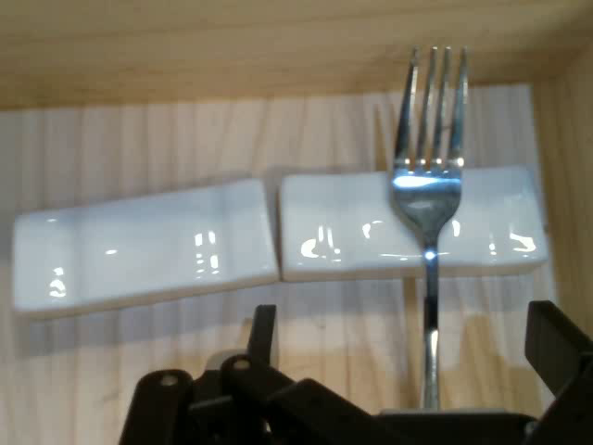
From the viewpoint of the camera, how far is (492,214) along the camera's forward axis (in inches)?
9.57

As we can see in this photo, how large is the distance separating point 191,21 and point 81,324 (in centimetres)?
14.1

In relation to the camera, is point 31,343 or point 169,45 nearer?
point 169,45

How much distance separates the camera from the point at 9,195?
26.5cm

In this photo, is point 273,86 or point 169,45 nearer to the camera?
point 169,45

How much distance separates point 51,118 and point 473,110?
0.664ft

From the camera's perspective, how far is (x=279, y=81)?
25.6cm

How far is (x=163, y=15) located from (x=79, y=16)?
30 millimetres

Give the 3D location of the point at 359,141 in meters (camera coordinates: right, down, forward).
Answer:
(0.029, -0.038, 0.267)

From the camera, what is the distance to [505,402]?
9.60 inches

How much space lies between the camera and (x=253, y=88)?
0.857 ft

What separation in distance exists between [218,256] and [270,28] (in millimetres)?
95

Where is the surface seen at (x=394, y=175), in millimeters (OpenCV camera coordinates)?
(41, -20, 237)

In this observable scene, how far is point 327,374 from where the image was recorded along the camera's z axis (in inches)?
9.75

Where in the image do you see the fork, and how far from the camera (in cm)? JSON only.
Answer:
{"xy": [432, 185], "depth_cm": 23.5}

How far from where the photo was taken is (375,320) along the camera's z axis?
0.825 ft

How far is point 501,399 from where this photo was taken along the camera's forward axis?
244 mm
